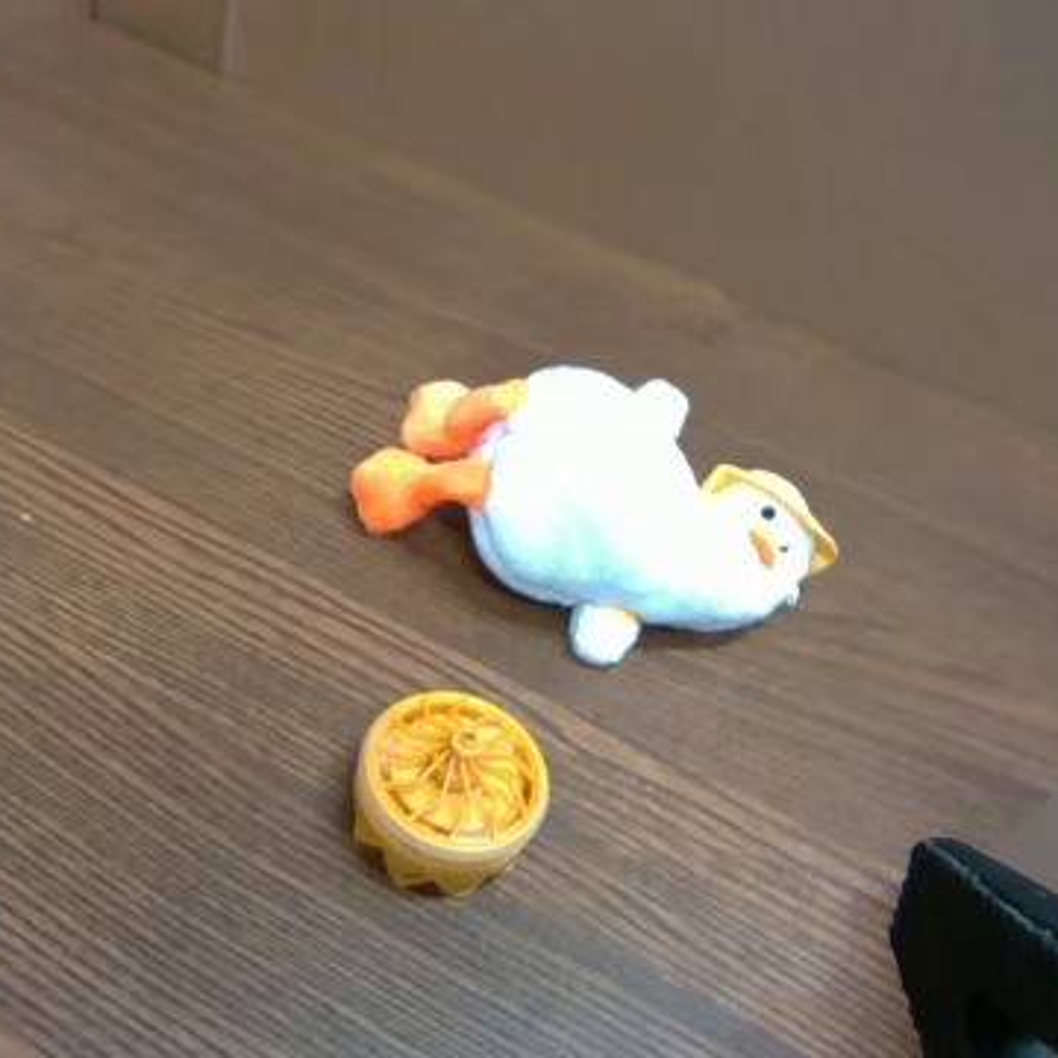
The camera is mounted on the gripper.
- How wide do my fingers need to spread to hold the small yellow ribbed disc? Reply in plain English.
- The small yellow ribbed disc is roughly 5.1 cm across.
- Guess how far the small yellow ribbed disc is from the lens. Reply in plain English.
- The camera sees the small yellow ribbed disc at a depth of 24.6 cm.
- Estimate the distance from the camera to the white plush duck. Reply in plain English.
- By my estimate, the white plush duck is 30.8 cm from the camera.
